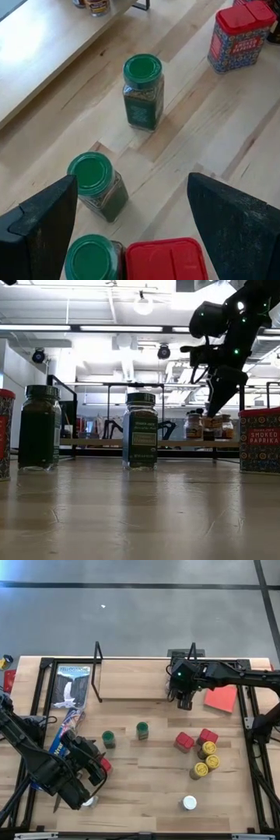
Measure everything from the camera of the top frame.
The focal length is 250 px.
* **left/right shift for the red tin seen at <167, 260>:** 42 mm to the right
* **the red tin seen at <167, 260> ahead of fingertips along the tool axis:** 71 mm
